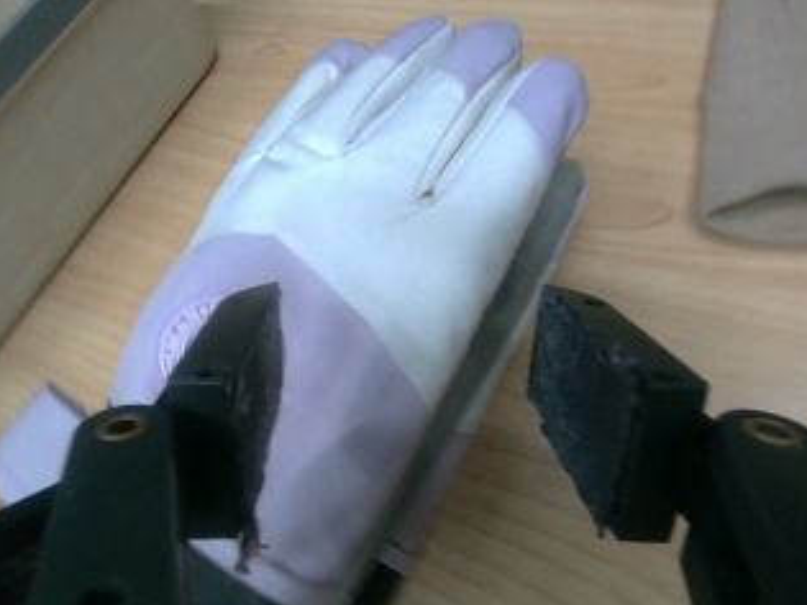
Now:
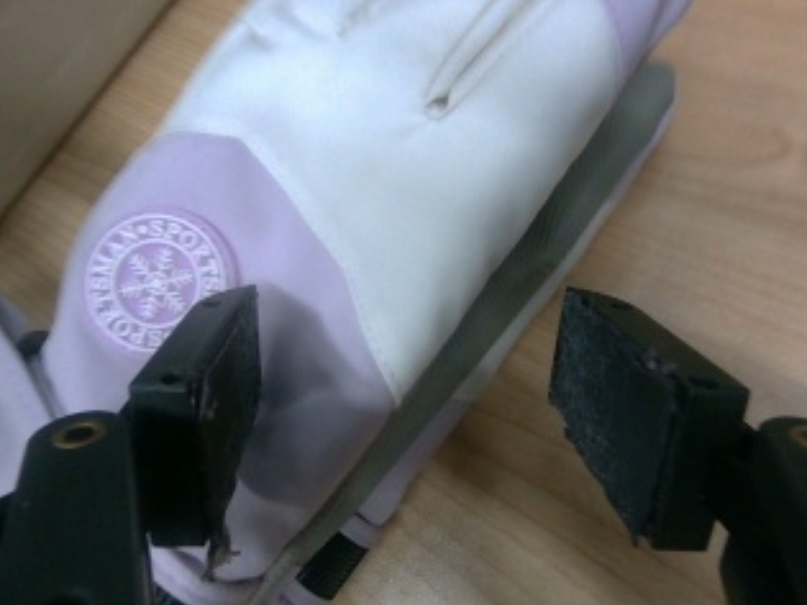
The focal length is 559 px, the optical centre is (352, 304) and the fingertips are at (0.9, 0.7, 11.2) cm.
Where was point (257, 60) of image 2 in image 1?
[278, 177]
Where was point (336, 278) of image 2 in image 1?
[366, 330]
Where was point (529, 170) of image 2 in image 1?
[499, 234]
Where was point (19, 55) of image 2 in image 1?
[30, 191]
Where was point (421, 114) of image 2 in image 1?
[415, 204]
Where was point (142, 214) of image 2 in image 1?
[203, 298]
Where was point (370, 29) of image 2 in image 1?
[365, 150]
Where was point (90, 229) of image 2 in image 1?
[156, 314]
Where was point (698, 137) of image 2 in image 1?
[606, 211]
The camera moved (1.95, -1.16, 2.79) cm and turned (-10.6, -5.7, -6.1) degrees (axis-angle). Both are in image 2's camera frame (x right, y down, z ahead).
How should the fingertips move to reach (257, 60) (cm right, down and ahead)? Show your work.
In image 1: (278, 177)
Lens distortion: small
Corrected for the turn = (278, 177) rotated by (10.6, 5.7, 6.1) degrees = (352, 59)
Shift in x = 352 - 257 = 95 px
Pixels from centre = 352 - 352 = 0 px
Depth = (focal length × move right - pixels from centre × move ahead) / shift = (559 × 1.95 - 0 × 2.79) / 95 = (1090.05 - 0) / 95 = 1090.05 / 95 = 11.5 cm
Right of the camera = (x - centre x) × depth / focal length = (257 - 352) × 11.5 / 559 = -2.0 cm
Down from the camera = (y - centre y) × depth / focal length = (60 - 304) × 11.5 / 559 = -5.0 cm
Offset = (right, down, depth) - fingertips = (-2.0, -5.0, 11.5) - (0.9, 0.7, 11.2) = (-2.9, -5.7, 0.3) cm
Between the fingers? no
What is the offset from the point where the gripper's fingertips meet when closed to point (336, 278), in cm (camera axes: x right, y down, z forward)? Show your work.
In image 1: (366, 330)
Lens distortion: small
Corrected for the turn = (366, 330) rotated by (10.6, 5.7, 6.1) degrees = (425, 230)
Shift in x = 425 - 336 = 89 px
Pixels from centre = 425 - 352 = 73 px
Depth = (focal length × move right - pixels from centre × move ahead) / shift = (559 × 1.95 - 73 × 2.79) / 89 = (1090.05 - 203.67) / 89 = 886.38 / 89 = 10.0 cm
Right of the camera = (x - centre x) × depth / focal length = (336 - 352) × 10.0 / 559 = -0.3 cm
Down from the camera = (y - centre y) × depth / focal length = (278 - 304) × 10.0 / 559 = -0.5 cm
Offset = (right, down, depth) - fingertips = (-0.3, -0.5, 10.0) - (0.9, 0.7, 11.2) = (-1.2, -1.2, -1.2) cm
Between the fingers? maybe
